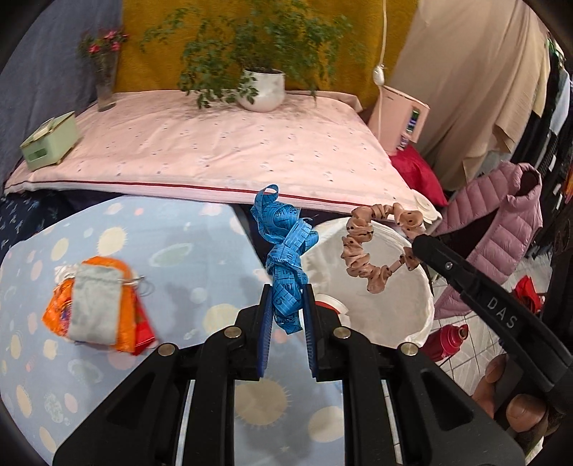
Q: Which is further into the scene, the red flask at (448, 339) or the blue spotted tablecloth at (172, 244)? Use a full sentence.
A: Between the red flask at (448, 339) and the blue spotted tablecloth at (172, 244), the more distant from the lens is the red flask.
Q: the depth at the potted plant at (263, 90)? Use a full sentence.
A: Looking through the camera, the potted plant at (263, 90) is about 56.1 cm away.
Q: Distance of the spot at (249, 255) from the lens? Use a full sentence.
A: In camera coordinates, the spot at (249, 255) has a depth of 32.4 cm.
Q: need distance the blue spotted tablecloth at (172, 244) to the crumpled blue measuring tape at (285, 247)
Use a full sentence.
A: The 3D distance between the blue spotted tablecloth at (172, 244) and the crumpled blue measuring tape at (285, 247) comes to 25.6 cm.
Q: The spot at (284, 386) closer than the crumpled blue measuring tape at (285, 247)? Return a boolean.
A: False
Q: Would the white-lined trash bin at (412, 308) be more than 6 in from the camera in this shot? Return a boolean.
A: True
